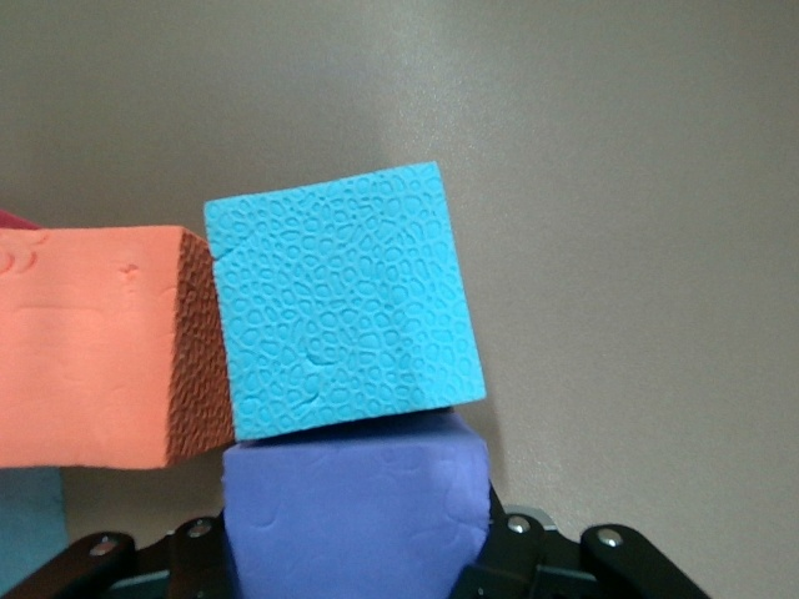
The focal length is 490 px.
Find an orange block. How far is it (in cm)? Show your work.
Position in the image: (115, 371)
Opposite edges: (116, 228), (116, 467)
Span in the image = 467 − 228 = 239 px
Physical span ≈ 5.7 cm
Depth = focal length × physical span ÷ span in the image = 490 × 5.7 ÷ 239 = 11.7 cm
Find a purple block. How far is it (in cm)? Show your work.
Position in the image: (367, 508)
Opposite edges: (225, 512), (488, 503)
Span in the image = √((488 − 225)² + (512 − 503)²) = 263 px
Physical span ≈ 5.7 cm
Depth = focal length × physical span ÷ span in the image = 490 × 5.7 ÷ 263 = 10.6 cm
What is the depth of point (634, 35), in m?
0.194
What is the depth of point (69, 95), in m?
0.189
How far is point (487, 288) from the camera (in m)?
0.179
